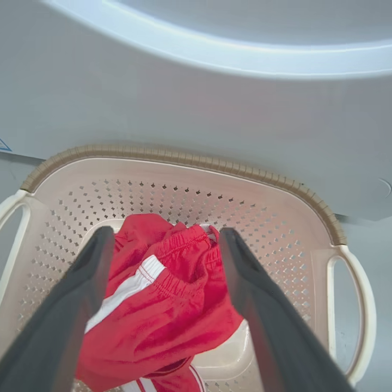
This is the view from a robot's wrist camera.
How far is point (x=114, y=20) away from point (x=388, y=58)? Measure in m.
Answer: 0.152 metres
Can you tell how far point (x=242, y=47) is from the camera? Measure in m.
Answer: 0.159 metres
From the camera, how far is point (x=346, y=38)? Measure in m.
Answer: 0.145 metres
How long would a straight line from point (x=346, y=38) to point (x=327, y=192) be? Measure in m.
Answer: 0.210 metres
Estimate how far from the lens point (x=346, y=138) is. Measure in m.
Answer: 0.222 metres
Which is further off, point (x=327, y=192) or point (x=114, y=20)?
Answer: point (x=327, y=192)
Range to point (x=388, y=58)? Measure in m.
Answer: 0.148 metres
